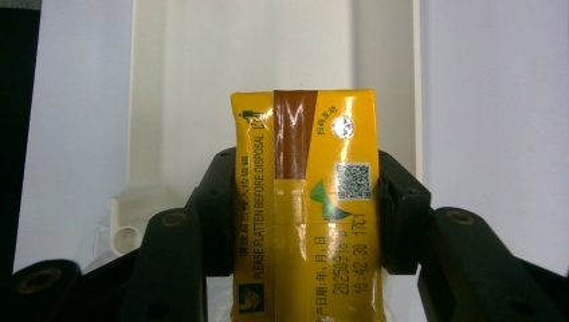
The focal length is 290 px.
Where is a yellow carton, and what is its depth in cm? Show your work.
Pixel: (306, 277)
Endpoints: (237, 207), (378, 205)
Size in pixels = √((378 - 237)² + (207 - 205)²) = 141 px
Actual size ≈ 3.9 cm
Distance from the camera = focal length × actual size / size in pixels = 290 × 3.9 / 141 = 8.0 cm
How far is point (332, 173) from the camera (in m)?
0.081
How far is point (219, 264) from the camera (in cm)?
7.6
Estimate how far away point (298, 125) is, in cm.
8.1
